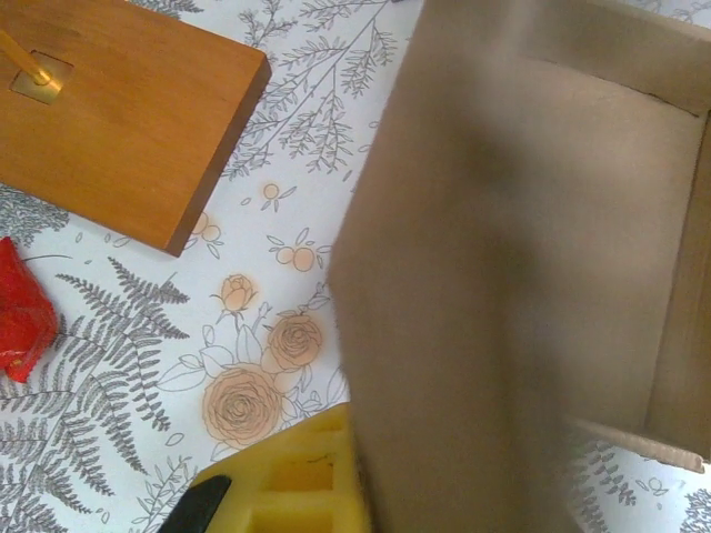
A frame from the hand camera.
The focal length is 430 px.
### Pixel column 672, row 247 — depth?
0.235 meters

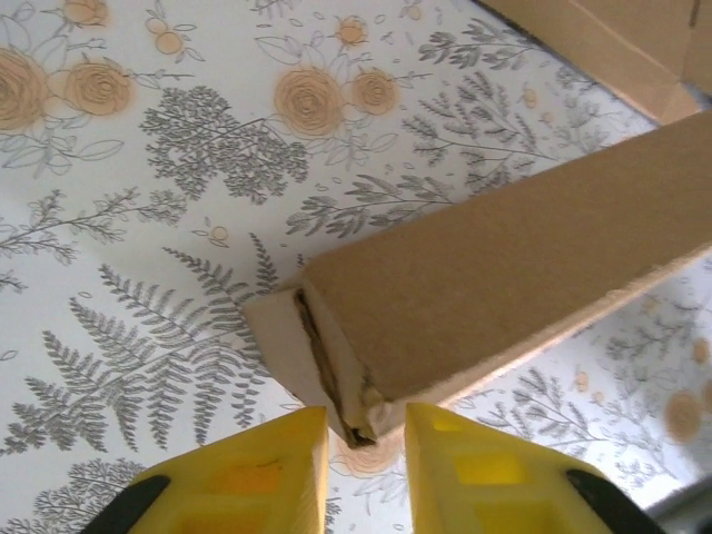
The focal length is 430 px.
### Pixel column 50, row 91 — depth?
0.203 meters

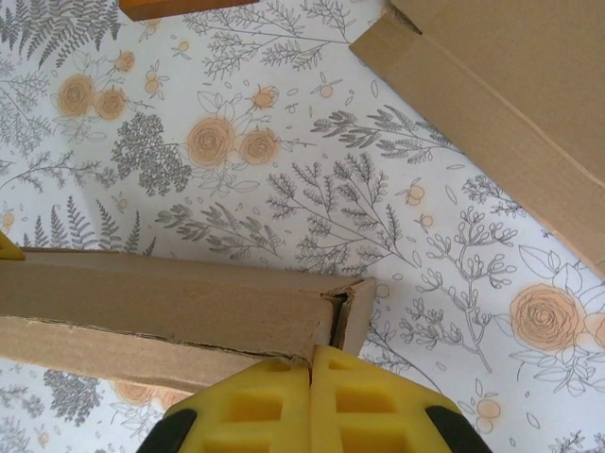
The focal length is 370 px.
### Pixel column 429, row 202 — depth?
0.244 meters

